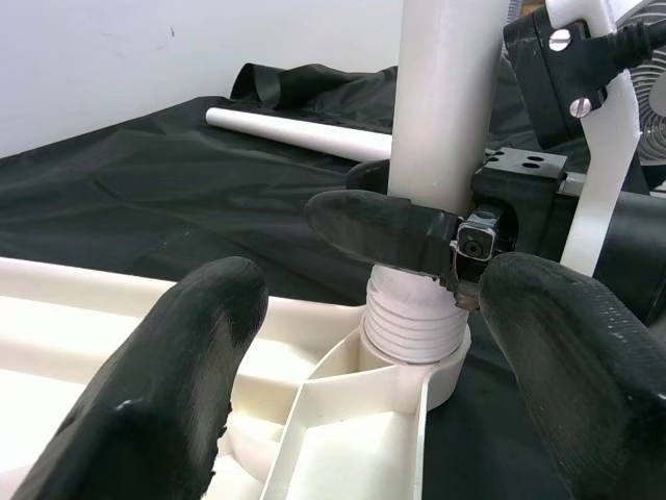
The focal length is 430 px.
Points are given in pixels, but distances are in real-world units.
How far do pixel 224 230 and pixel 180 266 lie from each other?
0.056 metres

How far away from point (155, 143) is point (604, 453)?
565 mm

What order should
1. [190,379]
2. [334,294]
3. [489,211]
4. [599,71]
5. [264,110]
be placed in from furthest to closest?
[264,110], [334,294], [489,211], [599,71], [190,379]

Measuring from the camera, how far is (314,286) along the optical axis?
0.283m

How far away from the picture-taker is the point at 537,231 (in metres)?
0.137

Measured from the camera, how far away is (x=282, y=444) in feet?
0.529

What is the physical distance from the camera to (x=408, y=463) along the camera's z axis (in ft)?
0.533

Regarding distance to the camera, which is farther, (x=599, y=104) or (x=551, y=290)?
(x=599, y=104)

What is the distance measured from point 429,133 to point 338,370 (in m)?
0.112

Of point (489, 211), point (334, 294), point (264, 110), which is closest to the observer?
point (489, 211)

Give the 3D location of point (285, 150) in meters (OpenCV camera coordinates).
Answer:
(-0.066, -0.127, 0.516)

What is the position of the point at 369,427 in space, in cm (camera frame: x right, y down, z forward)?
(1.3, 7.4, 17.9)

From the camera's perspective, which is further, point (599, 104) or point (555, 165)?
point (555, 165)

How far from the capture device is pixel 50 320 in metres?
0.219

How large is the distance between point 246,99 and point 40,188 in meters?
0.386

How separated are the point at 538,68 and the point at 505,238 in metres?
0.054

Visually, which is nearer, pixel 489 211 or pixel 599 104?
pixel 599 104

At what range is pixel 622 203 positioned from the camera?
0.417ft

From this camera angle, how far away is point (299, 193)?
16.41 inches

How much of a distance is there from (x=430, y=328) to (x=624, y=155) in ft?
0.313

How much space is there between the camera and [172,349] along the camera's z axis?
0.061m

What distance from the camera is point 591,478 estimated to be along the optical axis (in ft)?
0.207

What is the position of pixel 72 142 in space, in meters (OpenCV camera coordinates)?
(-0.322, -0.134, 0.498)
